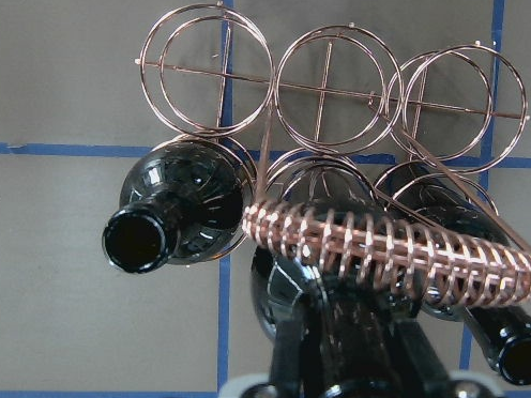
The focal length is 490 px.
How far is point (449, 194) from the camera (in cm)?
34.7
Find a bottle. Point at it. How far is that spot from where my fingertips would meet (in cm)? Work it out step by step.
Where the fingertips would meet: at (349, 350), depth ≈ 16.0 cm
Bottle: at (179, 213), depth ≈ 22.1 cm
Forward = object depth - fingertip depth = 22.1 - 16.0 = 6.1 cm
Right of the fingertips ≈ -7.2 cm
Down from the fingertips ≈ -3.8 cm
Distance = √(forward² + right² + down²) = √(6.1² + (-7.2)² + (-3.8)²) = 10.2 cm
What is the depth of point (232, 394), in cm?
11.2
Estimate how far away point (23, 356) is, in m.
0.464
